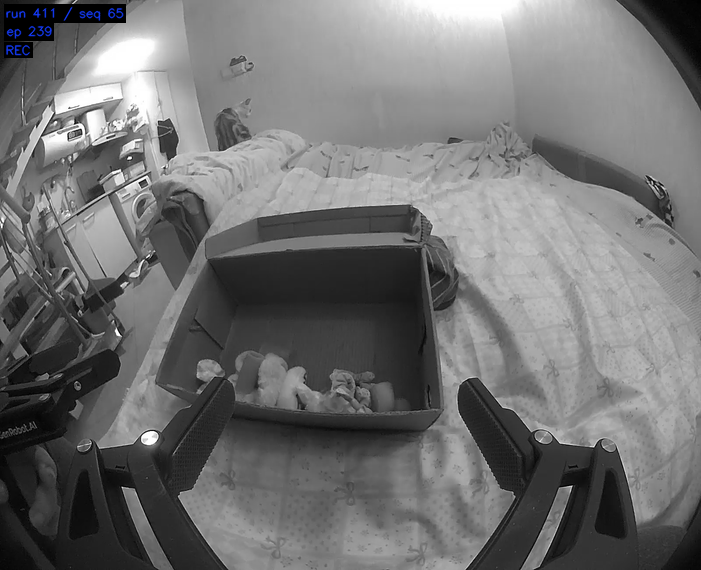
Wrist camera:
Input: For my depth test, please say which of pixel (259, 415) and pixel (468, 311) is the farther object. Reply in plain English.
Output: My answer is pixel (468, 311).
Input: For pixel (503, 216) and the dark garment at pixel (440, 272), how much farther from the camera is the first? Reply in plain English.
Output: 23.0 cm, approximately.
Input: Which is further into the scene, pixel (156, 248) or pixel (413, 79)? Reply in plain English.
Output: Pixel (413, 79) is more distant.
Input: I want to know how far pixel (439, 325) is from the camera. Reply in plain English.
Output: I'd estimate 37.1 cm.
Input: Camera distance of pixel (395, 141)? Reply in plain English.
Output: 146.0 cm.
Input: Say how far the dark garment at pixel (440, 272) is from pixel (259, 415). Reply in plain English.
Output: Estimated: 29.0 cm.
